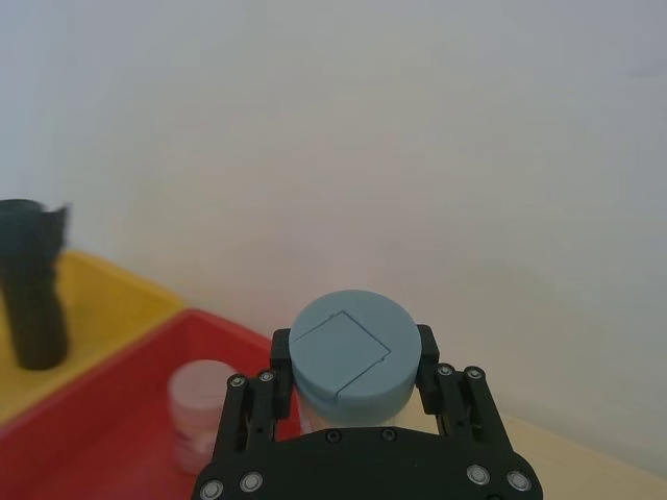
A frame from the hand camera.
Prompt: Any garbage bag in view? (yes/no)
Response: no

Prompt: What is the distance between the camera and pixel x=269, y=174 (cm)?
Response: 41.5 cm

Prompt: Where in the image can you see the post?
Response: post not found

